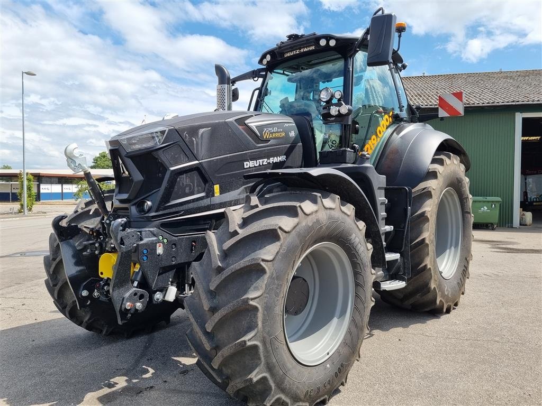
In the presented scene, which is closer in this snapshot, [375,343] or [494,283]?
[375,343]

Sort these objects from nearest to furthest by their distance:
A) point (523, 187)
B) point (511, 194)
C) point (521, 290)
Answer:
point (521, 290) → point (511, 194) → point (523, 187)

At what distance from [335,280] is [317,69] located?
2.14 meters

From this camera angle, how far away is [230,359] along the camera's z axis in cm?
219

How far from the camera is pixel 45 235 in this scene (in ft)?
44.5

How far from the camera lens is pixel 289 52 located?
4.12 metres

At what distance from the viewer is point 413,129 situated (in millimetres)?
4668

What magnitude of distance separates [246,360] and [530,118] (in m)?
17.9

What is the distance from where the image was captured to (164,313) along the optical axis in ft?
13.0

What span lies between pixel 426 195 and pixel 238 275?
8.39 ft

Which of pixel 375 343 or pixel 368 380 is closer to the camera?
pixel 368 380

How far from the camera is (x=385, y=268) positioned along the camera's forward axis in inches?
141

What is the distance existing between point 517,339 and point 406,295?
3.23ft

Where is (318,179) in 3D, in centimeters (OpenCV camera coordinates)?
(33, -16, 290)

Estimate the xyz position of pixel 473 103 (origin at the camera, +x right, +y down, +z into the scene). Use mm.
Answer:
(6859, -3371, 14156)

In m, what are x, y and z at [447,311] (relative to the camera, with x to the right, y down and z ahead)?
(1.88, 1.15, 4.46)

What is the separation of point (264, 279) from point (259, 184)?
104cm

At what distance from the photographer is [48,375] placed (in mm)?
3178

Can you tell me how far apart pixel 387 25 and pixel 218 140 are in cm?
153

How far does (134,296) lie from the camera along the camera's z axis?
102 inches

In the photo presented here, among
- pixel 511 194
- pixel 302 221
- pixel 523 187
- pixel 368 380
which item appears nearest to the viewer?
pixel 302 221

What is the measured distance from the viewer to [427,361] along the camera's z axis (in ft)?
10.7

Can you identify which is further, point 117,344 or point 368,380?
point 117,344
